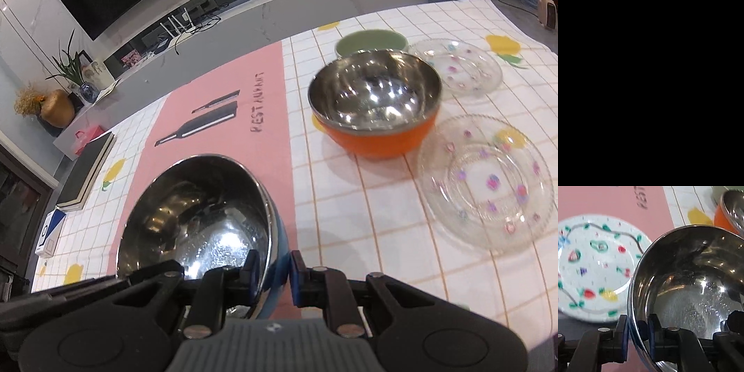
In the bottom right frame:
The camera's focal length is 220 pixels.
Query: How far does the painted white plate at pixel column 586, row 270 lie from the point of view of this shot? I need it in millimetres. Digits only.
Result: 242
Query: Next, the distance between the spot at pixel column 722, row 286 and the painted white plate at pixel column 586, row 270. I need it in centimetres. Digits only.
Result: 14.6
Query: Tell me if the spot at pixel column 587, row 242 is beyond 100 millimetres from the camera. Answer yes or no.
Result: yes
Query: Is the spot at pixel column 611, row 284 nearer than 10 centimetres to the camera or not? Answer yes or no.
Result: no
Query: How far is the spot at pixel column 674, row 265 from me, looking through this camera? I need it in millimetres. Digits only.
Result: 177
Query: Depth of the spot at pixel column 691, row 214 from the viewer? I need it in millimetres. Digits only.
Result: 367
